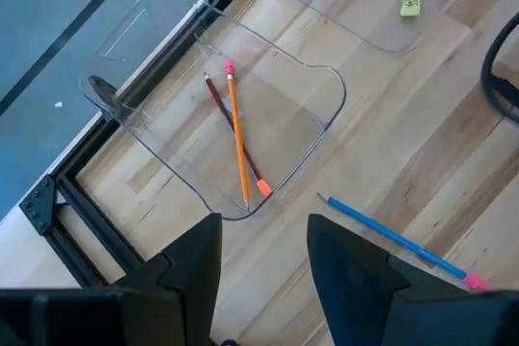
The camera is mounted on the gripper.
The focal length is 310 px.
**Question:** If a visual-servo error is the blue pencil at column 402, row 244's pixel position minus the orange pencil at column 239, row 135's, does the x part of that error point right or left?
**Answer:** right

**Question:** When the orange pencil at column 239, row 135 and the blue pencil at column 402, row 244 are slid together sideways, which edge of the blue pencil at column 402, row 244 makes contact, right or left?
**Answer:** left

